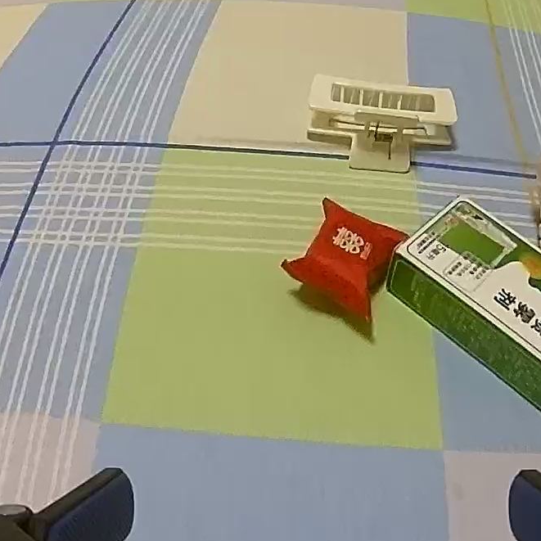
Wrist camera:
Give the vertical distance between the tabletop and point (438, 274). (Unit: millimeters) 28 mm
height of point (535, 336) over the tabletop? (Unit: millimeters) 30 mm
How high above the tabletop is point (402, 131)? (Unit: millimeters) 17 mm
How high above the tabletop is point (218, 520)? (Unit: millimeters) 0 mm
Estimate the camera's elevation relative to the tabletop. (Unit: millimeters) 240 mm
